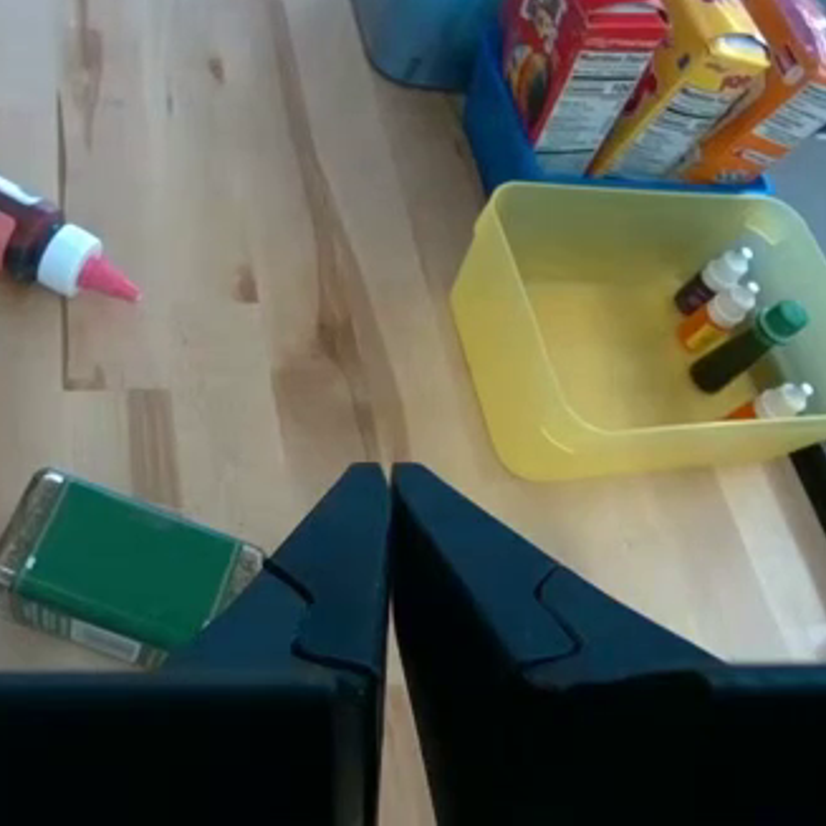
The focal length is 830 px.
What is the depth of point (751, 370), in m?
0.422
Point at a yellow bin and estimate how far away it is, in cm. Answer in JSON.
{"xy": [587, 253], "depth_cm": 42.2}
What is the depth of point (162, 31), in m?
0.453
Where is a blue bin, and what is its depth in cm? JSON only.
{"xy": [519, 160], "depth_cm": 40.8}
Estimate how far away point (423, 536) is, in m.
0.084
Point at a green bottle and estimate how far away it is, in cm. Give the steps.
Pixel: (721, 367)
Edge pixels: (697, 382), (801, 306)
Size in the image = sqrt((801 - 697)^2 + (382 - 306)^2) = 129 px
Real size: about 6.4 cm
Distance = focal length * real size / size in the image = 830 * 6.4 / 129 = 41.2 cm
